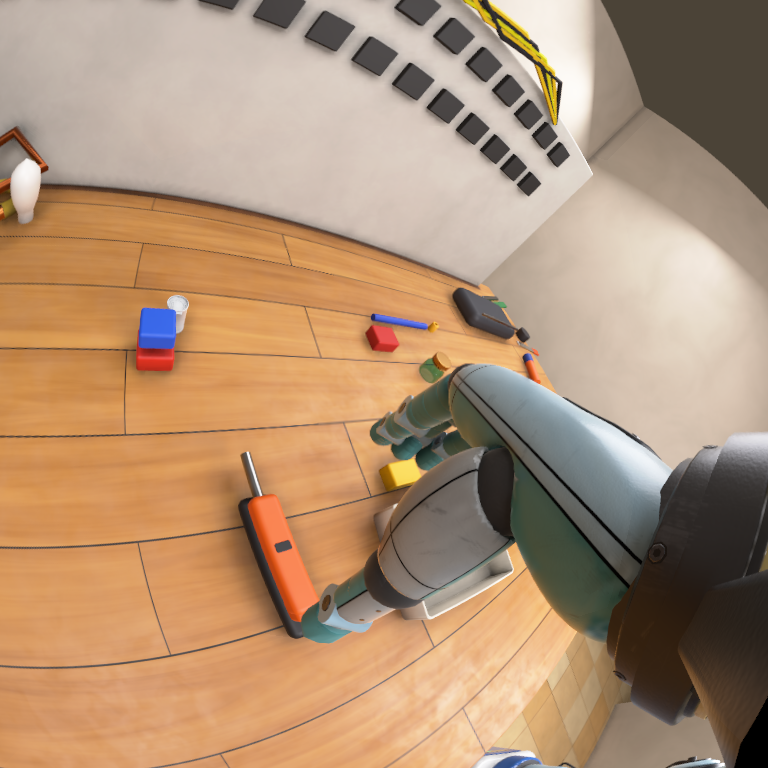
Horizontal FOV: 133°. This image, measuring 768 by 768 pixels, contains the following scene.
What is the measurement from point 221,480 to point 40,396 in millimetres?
272

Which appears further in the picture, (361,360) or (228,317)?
(361,360)

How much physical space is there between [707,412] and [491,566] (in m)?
1.866

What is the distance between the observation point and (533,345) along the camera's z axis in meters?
2.190

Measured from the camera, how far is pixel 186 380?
40.4 centimetres

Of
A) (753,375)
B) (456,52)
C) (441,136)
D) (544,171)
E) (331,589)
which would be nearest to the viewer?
(331,589)

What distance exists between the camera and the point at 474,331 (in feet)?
3.533

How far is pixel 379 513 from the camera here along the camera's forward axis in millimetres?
450

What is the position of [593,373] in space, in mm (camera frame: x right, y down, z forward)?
(1366, -68, 1859)

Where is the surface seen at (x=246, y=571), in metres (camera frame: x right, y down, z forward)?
(-0.159, 0.217, 0.317)

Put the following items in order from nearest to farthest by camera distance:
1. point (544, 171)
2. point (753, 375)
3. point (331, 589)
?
point (331, 589)
point (544, 171)
point (753, 375)

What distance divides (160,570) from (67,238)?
1.905 feet

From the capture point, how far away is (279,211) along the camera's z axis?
2.475 feet

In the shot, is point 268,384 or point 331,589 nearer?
point 331,589

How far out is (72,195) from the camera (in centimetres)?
39.6

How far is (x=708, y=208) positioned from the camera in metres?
1.128

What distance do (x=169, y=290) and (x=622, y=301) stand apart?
2.278 meters

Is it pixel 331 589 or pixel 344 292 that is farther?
pixel 344 292

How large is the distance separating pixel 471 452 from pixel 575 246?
7.988ft

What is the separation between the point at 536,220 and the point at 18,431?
5.096 ft

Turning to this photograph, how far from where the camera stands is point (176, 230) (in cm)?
53.7

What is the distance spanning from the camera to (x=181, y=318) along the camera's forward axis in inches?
16.27

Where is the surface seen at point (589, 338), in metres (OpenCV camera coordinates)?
(1.353, -0.300, 1.874)
